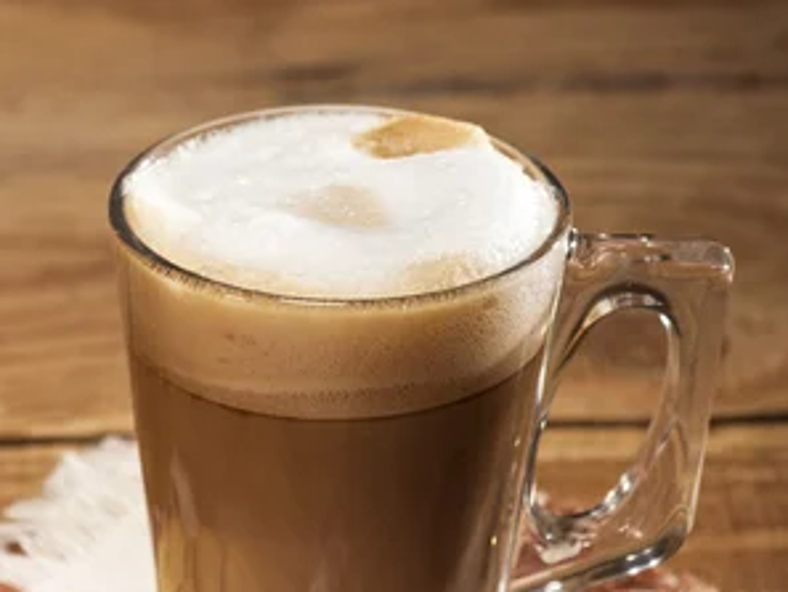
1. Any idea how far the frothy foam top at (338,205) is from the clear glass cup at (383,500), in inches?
2.1 inches
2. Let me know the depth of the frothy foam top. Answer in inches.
24.9 inches
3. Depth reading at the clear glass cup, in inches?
25.2 inches
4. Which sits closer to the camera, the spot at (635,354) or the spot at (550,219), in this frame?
The spot at (550,219)
